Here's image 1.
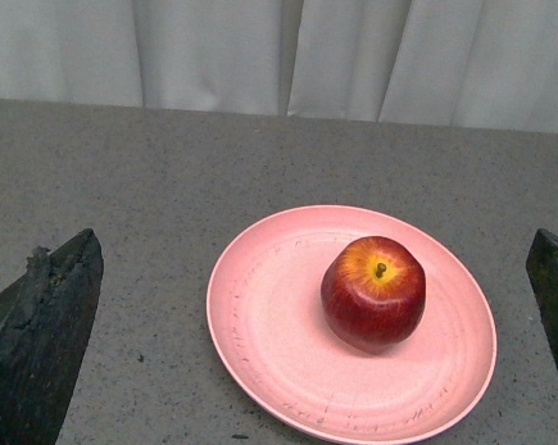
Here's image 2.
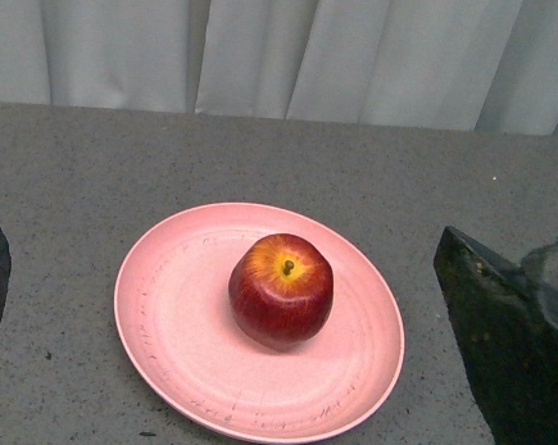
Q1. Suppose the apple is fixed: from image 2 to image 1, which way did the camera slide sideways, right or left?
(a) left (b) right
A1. (a)

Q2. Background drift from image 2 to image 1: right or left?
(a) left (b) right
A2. (b)

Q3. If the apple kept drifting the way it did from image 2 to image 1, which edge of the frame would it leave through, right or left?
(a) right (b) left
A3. (a)

